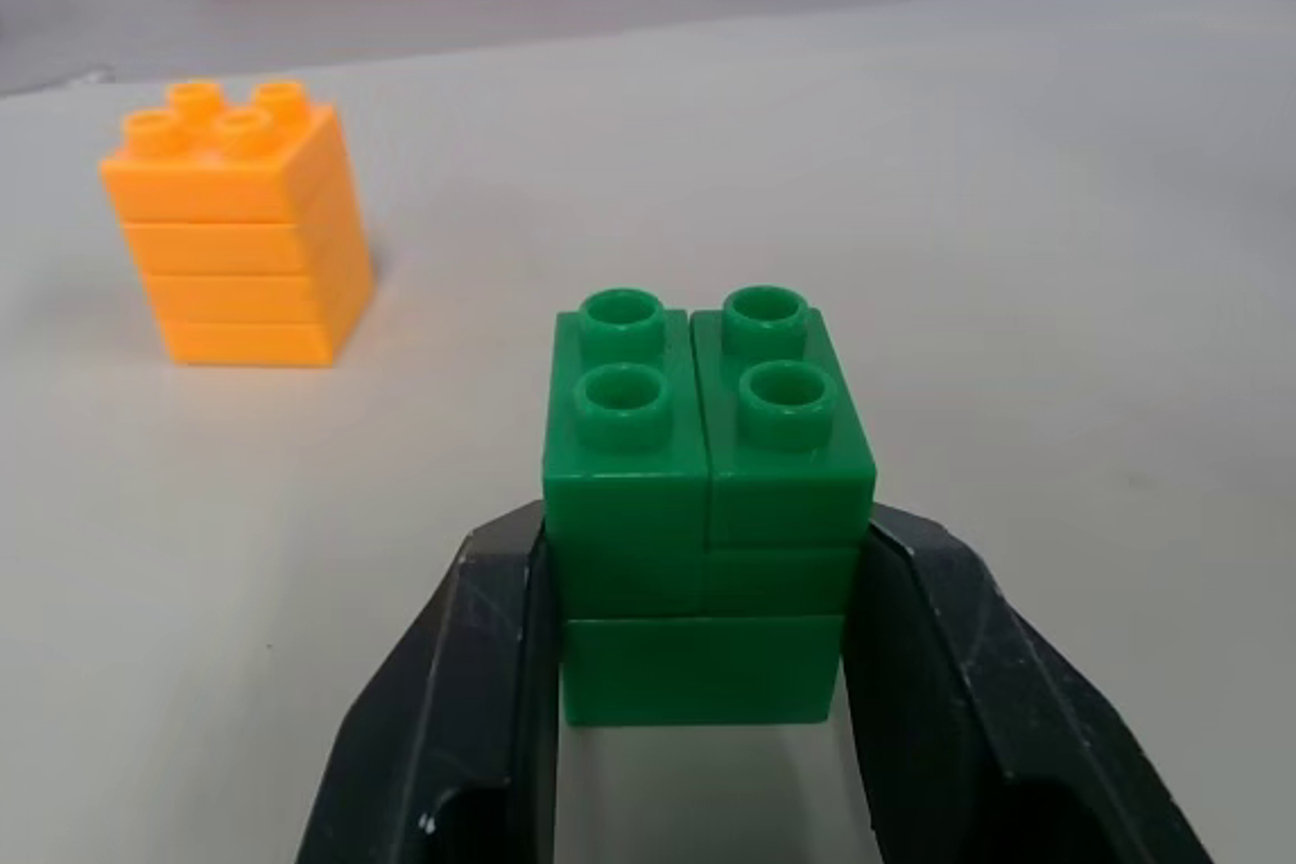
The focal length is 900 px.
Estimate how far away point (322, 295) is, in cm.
16.4
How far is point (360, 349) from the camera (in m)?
0.172
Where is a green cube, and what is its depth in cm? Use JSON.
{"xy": [625, 460], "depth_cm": 8.3}
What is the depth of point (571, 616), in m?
0.093
